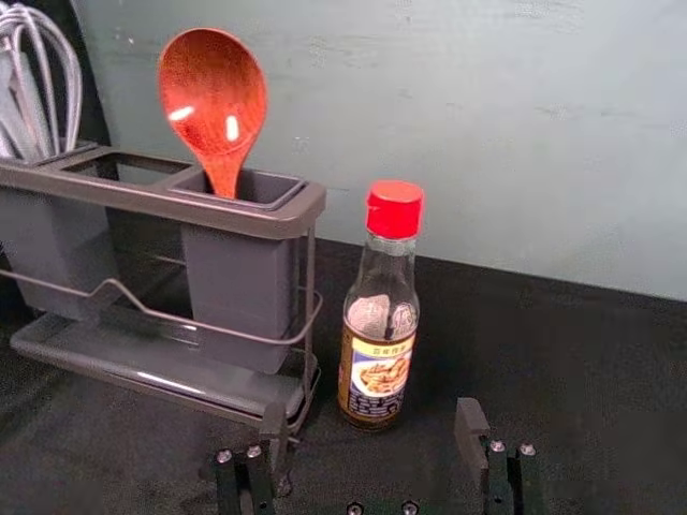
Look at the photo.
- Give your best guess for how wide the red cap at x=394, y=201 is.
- About 2.7 cm.
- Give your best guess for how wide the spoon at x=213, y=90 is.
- About 6.0 cm.
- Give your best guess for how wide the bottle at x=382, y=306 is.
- About 4.3 cm.
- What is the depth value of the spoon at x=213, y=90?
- About 24.2 cm.
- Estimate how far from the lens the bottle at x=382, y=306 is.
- About 23.9 cm.
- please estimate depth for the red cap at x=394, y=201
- About 21.2 cm.
